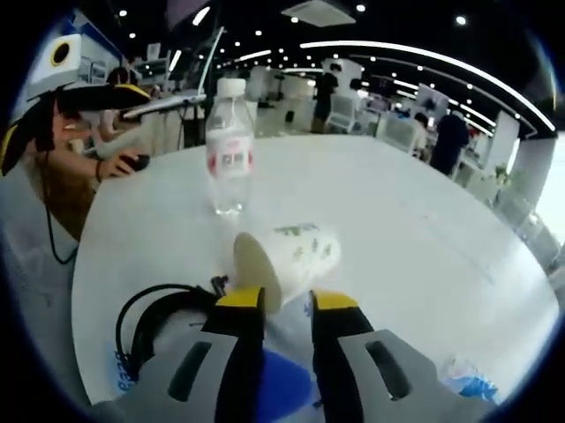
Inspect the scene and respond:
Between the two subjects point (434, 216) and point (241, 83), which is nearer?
point (241, 83)

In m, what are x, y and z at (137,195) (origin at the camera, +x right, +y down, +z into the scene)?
(-0.272, -0.023, 0.262)

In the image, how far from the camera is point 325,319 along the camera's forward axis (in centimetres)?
7.7

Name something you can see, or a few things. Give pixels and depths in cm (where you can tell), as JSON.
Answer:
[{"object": "desk", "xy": [168, 198], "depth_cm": 26.7}, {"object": "small blue wrapper", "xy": [469, 383]}, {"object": "white table", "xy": [424, 220], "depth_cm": 30.4}, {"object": "black cable coil", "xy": [150, 325]}, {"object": "blue packet", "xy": [278, 383]}, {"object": "mouse", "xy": [132, 162], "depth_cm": 32.0}]

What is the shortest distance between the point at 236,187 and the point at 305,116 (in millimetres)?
4572

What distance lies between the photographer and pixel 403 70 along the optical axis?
3.192 meters

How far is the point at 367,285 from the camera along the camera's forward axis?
0.183m

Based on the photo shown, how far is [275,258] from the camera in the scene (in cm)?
12.4

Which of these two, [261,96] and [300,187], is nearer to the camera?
[300,187]

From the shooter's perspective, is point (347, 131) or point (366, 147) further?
point (347, 131)

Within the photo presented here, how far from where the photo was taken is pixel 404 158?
699mm

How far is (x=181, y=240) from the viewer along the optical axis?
20.3 centimetres

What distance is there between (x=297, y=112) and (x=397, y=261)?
190.01 inches

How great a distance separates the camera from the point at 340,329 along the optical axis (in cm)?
6.8

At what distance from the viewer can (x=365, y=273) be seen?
0.197 metres

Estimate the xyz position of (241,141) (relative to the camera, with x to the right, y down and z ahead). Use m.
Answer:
(-0.050, -0.075, 0.197)

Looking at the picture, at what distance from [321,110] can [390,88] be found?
1.413 meters
